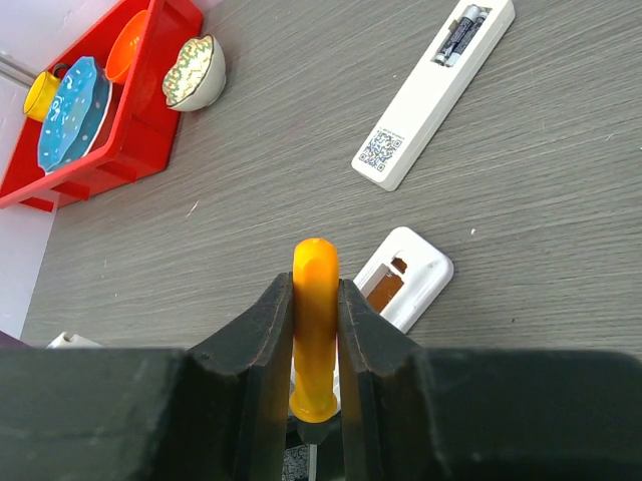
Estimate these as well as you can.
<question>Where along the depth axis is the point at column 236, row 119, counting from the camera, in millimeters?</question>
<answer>436 millimeters</answer>
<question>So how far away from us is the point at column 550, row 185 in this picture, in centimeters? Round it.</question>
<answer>22 centimeters</answer>
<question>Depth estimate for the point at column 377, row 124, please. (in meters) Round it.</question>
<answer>0.28 meters</answer>
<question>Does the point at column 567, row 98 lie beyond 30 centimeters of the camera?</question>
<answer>no</answer>
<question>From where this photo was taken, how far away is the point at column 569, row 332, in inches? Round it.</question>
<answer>8 inches</answer>
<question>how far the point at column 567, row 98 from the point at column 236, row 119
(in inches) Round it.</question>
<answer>13 inches</answer>
